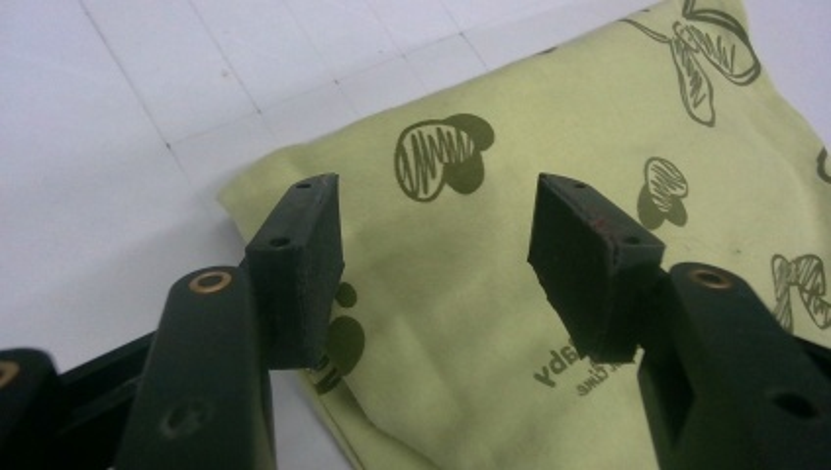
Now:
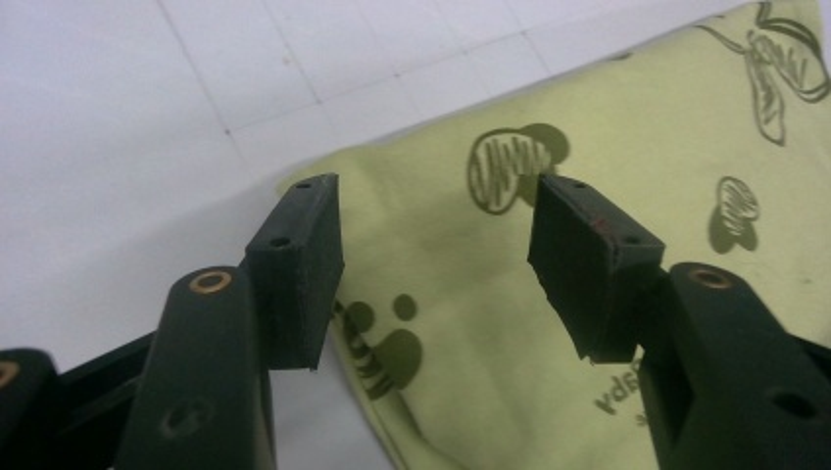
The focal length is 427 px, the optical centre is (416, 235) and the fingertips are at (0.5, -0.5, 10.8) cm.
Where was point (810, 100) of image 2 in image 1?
[741, 83]
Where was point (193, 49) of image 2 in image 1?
[129, 67]
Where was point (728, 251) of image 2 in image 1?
[657, 227]
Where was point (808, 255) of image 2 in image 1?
[738, 228]
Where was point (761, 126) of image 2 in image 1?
[689, 109]
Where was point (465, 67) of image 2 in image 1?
[404, 70]
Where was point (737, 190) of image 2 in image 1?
[665, 170]
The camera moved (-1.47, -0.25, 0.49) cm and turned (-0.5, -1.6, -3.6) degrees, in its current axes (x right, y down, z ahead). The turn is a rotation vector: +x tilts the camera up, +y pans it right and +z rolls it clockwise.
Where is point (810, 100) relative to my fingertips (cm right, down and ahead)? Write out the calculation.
Match in image 1: (741, 83)
Lens distortion: small
Corrected for the turn = (741, 83) rotated by (0.5, 1.6, 3.6) degrees = (771, 97)
Shift in x = 771 − 810 = -39 px
Pixels from centre = 771 − 416 = 355 px
Depth = (focal length × move right − pixels from centre × move ahead) ÷ shift = (427 × (-1.47) − 355 × 0.49) ÷ (-39) = (-627.69 − 173.95) ÷ (-39) = -801.64 ÷ (-39) = 20.6 cm
Right of the camera ≈ 19.2 cm
Down from the camera ≈ -6.6 cm
Offset = (right, down, depth) − fingertips = (19.2, -6.6, 20.6) − (0.5, -0.5, 10.8) = (18.7, -6.1, 9.8) cm
Between the fingers? no
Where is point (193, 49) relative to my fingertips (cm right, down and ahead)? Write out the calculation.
Match in image 1: (129, 67)
Lens distortion: small
Corrected for the turn = (129, 67) rotated by (0.5, 1.6, 3.6) degrees = (156, 49)
Shift in x = 156 − 193 = -37 px
Pixels from centre = 156 − 416 = -260 px
Depth = (focal length × move right − pixels from centre × move ahead) ÷ shift = (427 × (-1.47) − (-260) × 0.49) ÷ (-37) = (-627.69 − (-127.4)) ÷ (-37) = -500.29 ÷ (-37) = 13.5 cm
Right of the camera = (x − centre x) × depth ÷ focal length = (193 − 416) × 13.5 ÷ 427 = -7.1 cm
Down from the camera = (y − centre y) × depth ÷ focal length = (49 − 235) × 13.5 ÷ 427 = -5.9 cm
Offset = (right, down, depth) − fingertips = (-7.1, -5.9, 13.5) − (0.5, -0.5, 10.8) = (-7.6, -5.4, 2.7) cm
Between the fingers? no
